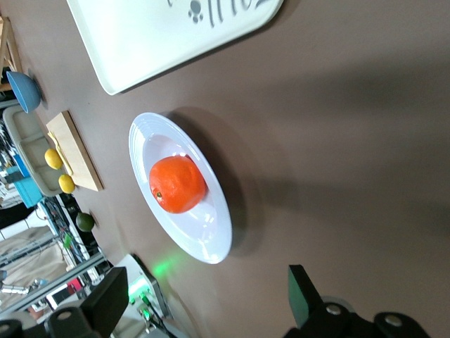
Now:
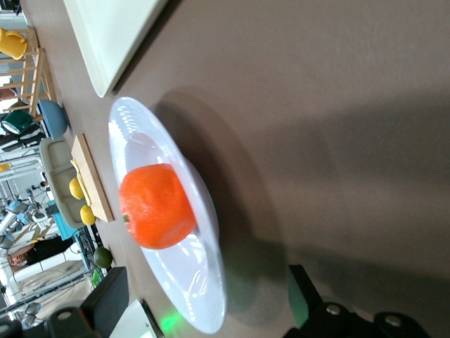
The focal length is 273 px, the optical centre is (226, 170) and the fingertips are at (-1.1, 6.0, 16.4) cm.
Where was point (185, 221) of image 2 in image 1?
[198, 195]
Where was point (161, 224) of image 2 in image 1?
[184, 198]
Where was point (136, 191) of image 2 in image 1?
[166, 177]
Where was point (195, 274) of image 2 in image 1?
[205, 228]
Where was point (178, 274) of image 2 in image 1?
[188, 229]
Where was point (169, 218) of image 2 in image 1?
[188, 194]
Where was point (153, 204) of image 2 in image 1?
[180, 185]
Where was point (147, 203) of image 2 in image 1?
[175, 185]
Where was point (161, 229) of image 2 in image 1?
[183, 201]
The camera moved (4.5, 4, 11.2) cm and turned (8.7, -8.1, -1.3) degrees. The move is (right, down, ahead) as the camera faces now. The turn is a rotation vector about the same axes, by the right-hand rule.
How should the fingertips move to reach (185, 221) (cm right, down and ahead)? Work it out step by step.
Same point in image 1: (198, 195)
Lens distortion: small
Without the rotation = (198, 195) rotated by (-8.7, 8.1, 1.3) degrees = (235, 237)
Shift in x = 235 − 185 = 50 px
Pixels from centre = 235 − 226 = 9 px
Depth = (focal length × move right − pixels from centre × move ahead) ÷ shift = (273 × 4.5 − 9 × 11.2) ÷ 50 = (1228.5 − 100.8) ÷ 50 = 1127.7 ÷ 50 = 22.6 cm
Right of the camera = (x − centre x) × depth ÷ focal length = (185 − 226) × 22.6 ÷ 273 = -3.4 cm
Down from the camera = (y − centre y) × depth ÷ focal length = (221 − 170) × 22.6 ÷ 273 = 4.2 cm
From the fingertips = (right, down, depth) − fingertips = (-3.4, 4.2, 22.6) − (-1.1, 6.0, 16.4) = (-2.3, -1.8, 6.2) cm
Is that point where the fingertips would close? no
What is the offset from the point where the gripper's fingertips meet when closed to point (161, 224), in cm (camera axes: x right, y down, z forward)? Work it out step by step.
Same point in image 1: (184, 198)
Lens distortion: small
Without the rotation = (184, 198) rotated by (-8.7, 8.1, 1.3) degrees = (221, 240)
Shift in x = 221 − 161 = 60 px
Pixels from centre = 221 − 226 = -5 px
Depth = (focal length × move right − pixels from centre × move ahead) ÷ shift = (273 × 4.5 − (-5) × 11.2) ÷ 60 = (1228.5 − (-56)) ÷ 60 = 1284.5 ÷ 60 = 21.4 cm
Right of the camera = (x − centre x) × depth ÷ focal length = (161 − 226) × 21.4 ÷ 273 = -5.1 cm
Down from the camera = (y − centre y) × depth ÷ focal length = (224 − 170) × 21.4 ÷ 273 = 4.2 cm
From the fingertips = (right, down, depth) − fingertips = (-5.1, 4.2, 21.4) − (-1.1, 6.0, 16.4) = (-4.0, -1.8, 5.0) cm
Is that point where the fingertips would close? no
